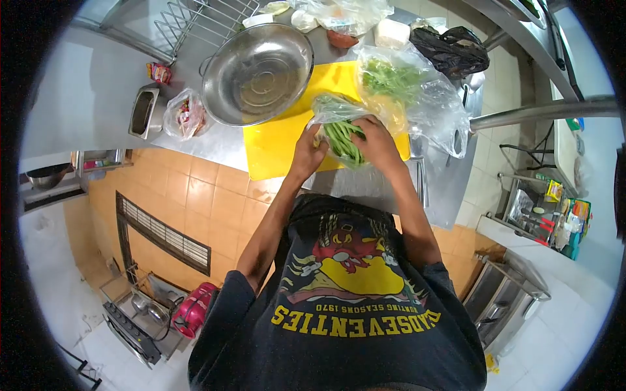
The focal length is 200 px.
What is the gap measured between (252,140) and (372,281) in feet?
1.490

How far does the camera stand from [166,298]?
1641 millimetres

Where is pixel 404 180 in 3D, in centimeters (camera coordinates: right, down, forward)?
(15.1, -2.6, 35.9)

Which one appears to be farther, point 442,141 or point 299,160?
point 442,141

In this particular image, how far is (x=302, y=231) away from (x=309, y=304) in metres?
0.207

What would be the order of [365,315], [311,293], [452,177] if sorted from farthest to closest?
[452,177] > [311,293] > [365,315]

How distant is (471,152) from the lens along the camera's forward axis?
1.614ft

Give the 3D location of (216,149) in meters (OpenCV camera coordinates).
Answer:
(-0.329, -0.139, 0.535)

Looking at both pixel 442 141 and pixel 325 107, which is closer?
pixel 325 107

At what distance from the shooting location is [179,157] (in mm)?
1375

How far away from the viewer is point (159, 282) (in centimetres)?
163.5

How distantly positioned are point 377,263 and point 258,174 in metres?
0.382

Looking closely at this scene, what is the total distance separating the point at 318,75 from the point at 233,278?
1.693 ft

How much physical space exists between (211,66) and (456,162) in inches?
29.91

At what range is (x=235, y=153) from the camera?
1.759ft

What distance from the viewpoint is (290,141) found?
52.2 cm

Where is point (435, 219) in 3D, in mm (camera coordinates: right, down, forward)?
(332, 73, 533)

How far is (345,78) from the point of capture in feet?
1.553

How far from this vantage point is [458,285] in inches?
57.25

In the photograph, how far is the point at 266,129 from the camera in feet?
1.666

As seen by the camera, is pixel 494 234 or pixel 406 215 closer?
pixel 406 215

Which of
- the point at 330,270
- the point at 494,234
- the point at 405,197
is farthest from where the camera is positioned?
the point at 494,234

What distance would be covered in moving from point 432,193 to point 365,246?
0.299m
